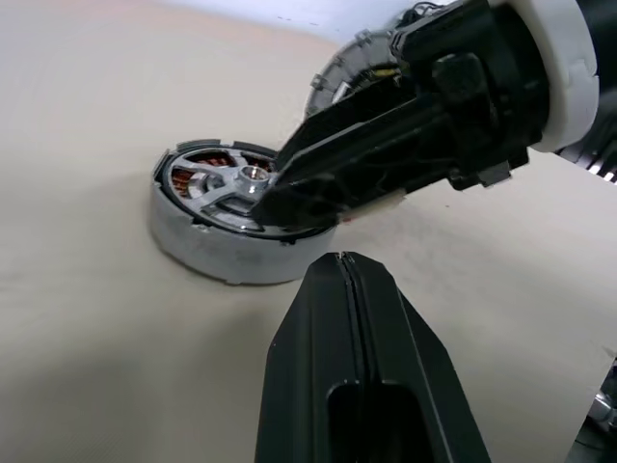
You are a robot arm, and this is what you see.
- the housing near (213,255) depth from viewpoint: 166 mm
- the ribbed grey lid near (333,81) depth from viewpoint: 189 mm
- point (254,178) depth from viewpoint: 191 mm
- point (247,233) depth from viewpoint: 162 mm
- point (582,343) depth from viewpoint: 230 mm
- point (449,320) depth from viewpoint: 205 mm
